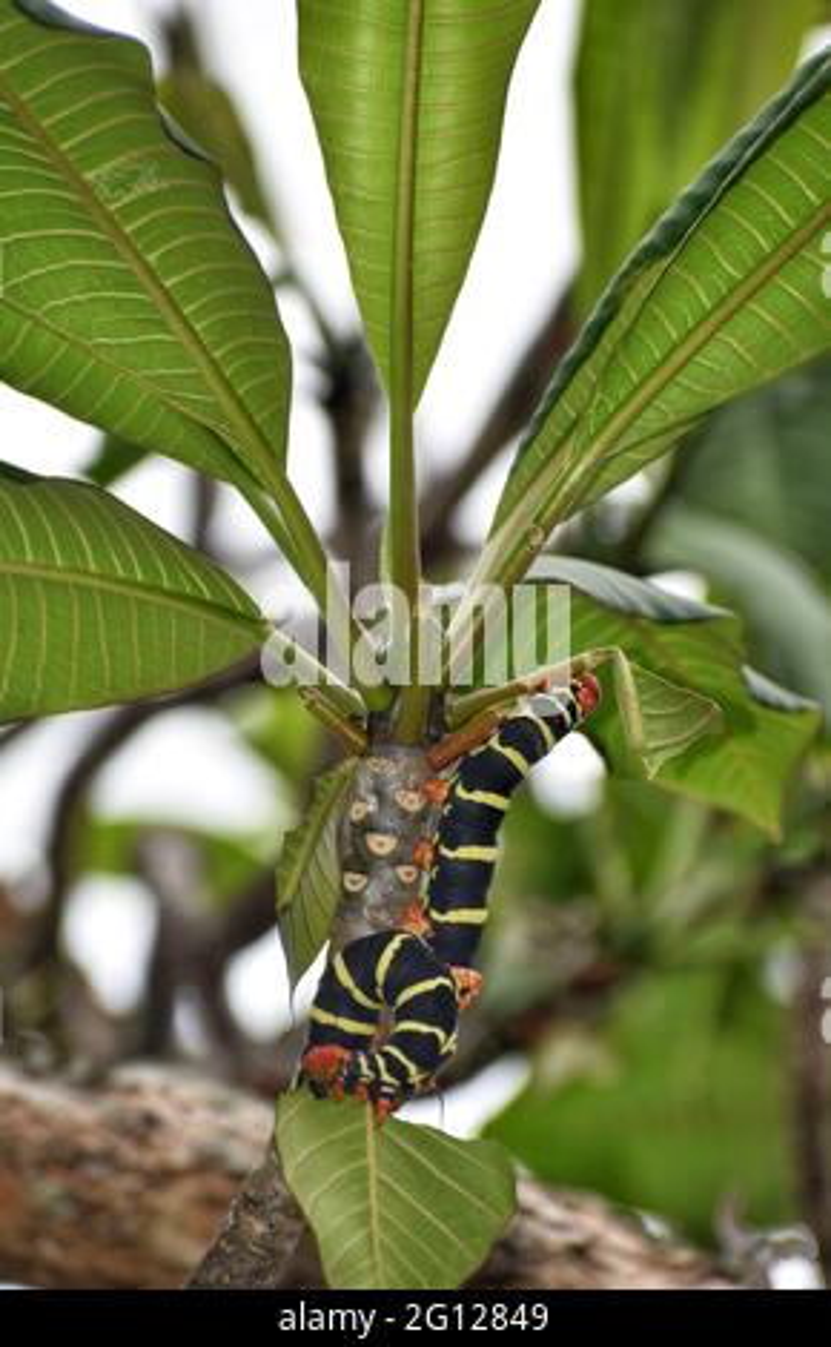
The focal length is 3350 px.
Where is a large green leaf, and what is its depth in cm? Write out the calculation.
Pixel: (680, 669)
Endpoints: (543, 560), (783, 789)
Size in the image = sqrt((783 - 543)^2 + (789 - 560)^2) = 332 px
Actual size ≈ 7.8 cm
Depth = focal length * actual size / size in the image = 3350 * 7.8 / 332 = 78.7 cm
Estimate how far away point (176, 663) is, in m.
0.719
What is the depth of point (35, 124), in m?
0.669
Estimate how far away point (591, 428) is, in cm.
71.9
